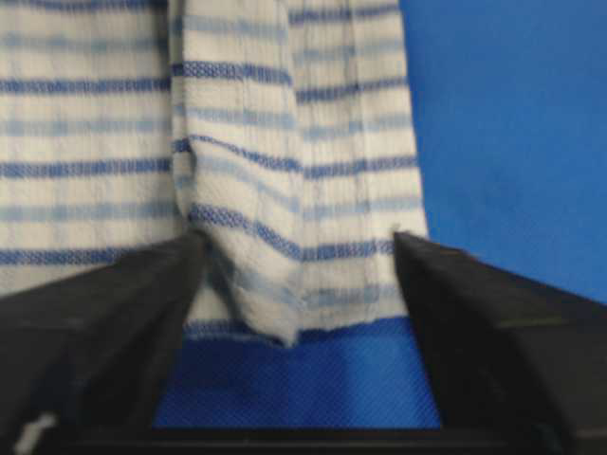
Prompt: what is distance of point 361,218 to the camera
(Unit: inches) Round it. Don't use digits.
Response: six inches

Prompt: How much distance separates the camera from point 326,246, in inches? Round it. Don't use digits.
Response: six inches

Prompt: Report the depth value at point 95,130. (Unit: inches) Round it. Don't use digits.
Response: seven inches

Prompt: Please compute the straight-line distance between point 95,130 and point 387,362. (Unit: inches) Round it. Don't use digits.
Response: four inches

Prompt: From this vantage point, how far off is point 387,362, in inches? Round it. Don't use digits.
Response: six inches

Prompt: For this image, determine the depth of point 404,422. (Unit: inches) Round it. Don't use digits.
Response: six inches

